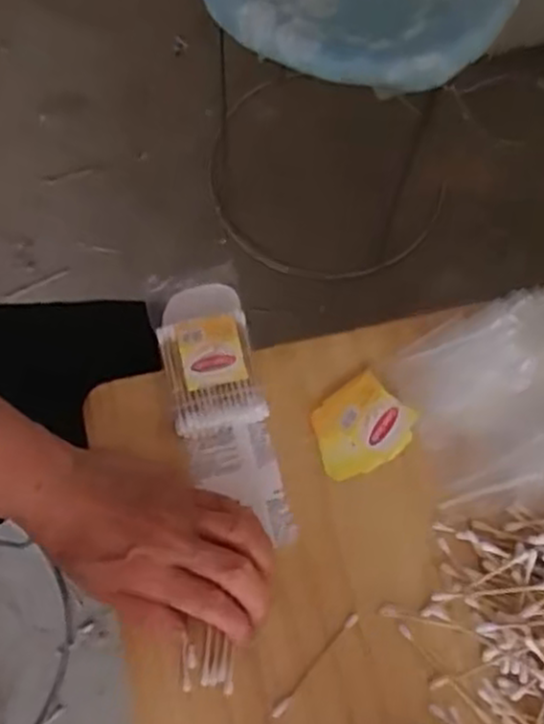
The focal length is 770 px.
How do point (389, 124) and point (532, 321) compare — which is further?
point (389, 124)

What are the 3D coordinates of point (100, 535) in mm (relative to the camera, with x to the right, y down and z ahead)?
(-93, 94, 421)

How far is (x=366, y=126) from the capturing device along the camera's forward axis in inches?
41.67

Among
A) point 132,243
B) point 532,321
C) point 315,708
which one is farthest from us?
point 132,243

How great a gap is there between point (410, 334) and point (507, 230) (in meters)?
0.658

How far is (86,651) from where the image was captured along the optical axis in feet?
2.914

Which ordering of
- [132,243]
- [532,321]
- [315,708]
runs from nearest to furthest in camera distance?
[315,708], [532,321], [132,243]

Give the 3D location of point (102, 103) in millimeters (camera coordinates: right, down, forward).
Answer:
(-252, -384, 1128)

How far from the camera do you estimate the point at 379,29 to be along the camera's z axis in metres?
0.655

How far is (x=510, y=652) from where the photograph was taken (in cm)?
43.2

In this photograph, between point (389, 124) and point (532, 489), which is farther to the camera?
point (389, 124)

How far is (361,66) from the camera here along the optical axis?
672 millimetres

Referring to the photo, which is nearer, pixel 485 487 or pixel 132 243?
pixel 485 487

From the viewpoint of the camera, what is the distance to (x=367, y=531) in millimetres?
467

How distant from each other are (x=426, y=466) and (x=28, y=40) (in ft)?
3.186

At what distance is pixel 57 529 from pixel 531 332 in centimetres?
30.6

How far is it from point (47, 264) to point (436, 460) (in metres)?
0.715

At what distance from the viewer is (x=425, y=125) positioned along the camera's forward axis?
106.5cm

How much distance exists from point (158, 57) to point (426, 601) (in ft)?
3.021

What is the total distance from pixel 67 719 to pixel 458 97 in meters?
0.929

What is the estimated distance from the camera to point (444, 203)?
1.086 m

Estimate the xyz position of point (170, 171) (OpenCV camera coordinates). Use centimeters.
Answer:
(-14.2, -26.7, 106.5)

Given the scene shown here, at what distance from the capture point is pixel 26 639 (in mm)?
895
